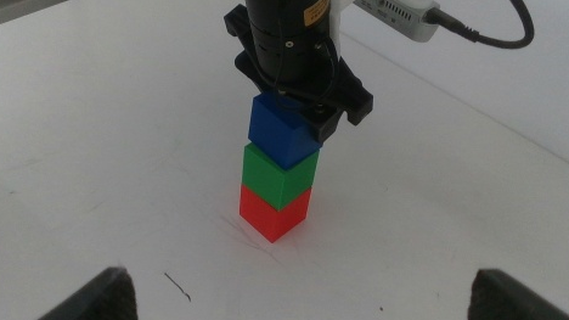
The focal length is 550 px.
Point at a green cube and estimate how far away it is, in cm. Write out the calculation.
Location: (277, 183)
Endpoints: (243, 174), (312, 182)
Apparent size = sqrt((312 - 243)^2 + (182 - 174)^2) = 69 px
True size ≈ 6.6 cm
Depth = focal length * true size / apparent size = 550 * 6.6 / 69 = 52.6 cm
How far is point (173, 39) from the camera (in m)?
0.780
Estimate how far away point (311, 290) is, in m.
0.528
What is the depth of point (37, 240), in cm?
53.8
